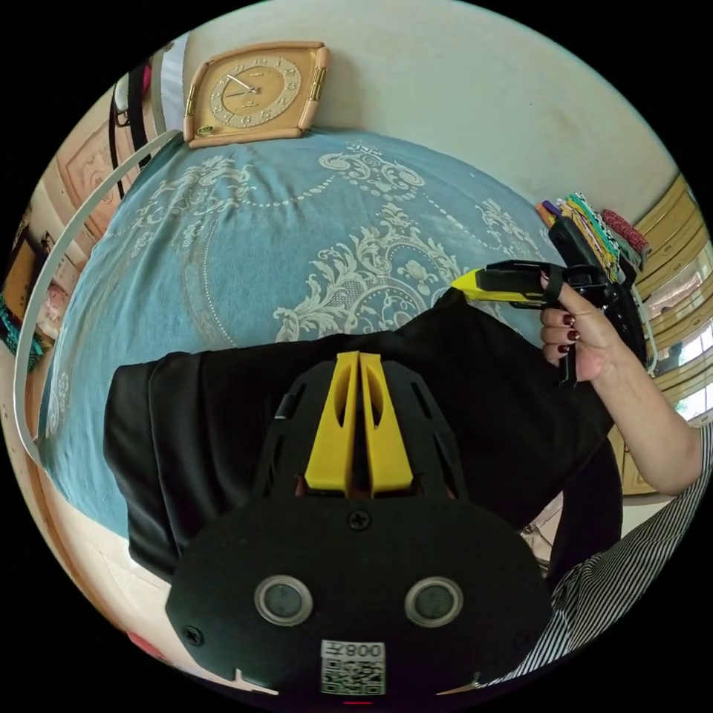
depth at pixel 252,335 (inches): 10.5
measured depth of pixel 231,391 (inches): 7.1
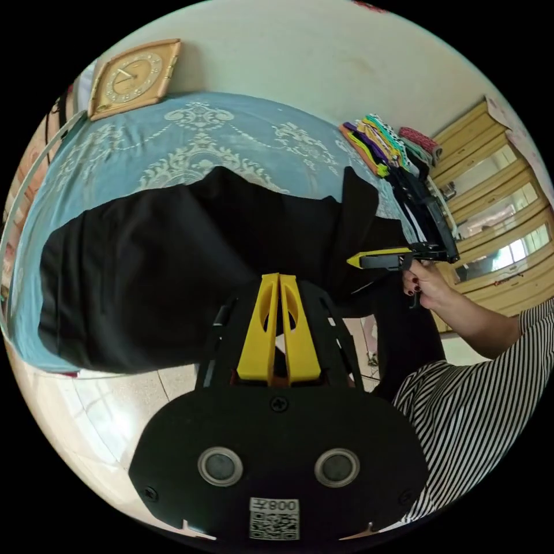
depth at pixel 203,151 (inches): 15.9
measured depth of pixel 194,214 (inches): 10.6
